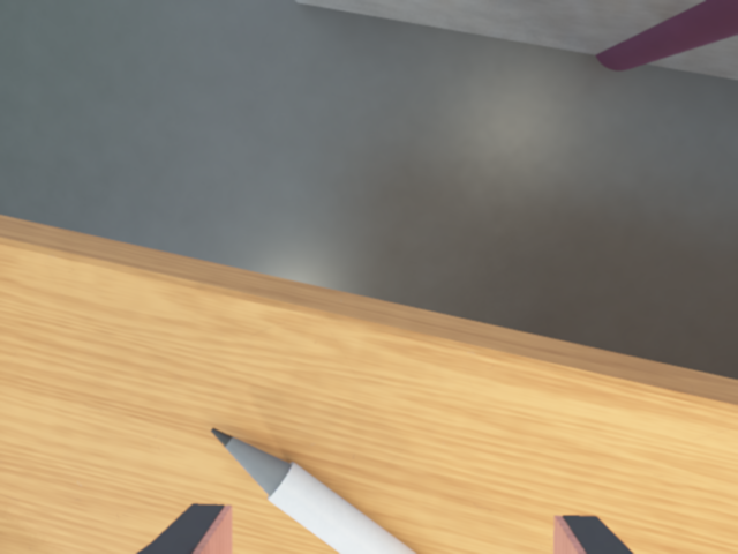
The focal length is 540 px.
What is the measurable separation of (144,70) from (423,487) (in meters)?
0.99

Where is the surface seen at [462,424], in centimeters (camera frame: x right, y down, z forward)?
(3.5, 5.4, 20.0)

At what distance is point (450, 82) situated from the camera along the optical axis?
2.970ft

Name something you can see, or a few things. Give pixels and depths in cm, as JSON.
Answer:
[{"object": "marker", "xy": [311, 502], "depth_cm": 20.2}]

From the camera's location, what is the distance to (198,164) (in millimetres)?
1008

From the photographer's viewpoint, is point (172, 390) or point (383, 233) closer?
point (172, 390)

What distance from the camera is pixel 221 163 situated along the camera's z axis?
3.284 ft

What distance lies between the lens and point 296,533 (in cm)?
22.5

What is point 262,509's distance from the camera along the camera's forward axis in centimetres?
22.4

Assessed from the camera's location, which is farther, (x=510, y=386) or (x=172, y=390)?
(x=172, y=390)

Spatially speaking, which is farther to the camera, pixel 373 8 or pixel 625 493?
pixel 373 8

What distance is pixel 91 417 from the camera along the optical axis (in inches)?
8.84

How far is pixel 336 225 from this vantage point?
3.282ft

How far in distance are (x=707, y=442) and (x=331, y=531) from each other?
13.8cm

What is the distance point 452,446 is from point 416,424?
1.6 centimetres

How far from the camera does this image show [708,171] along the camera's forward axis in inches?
34.77

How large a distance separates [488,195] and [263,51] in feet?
1.52

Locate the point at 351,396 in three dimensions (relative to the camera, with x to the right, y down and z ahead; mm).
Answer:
(-7, 45, 204)
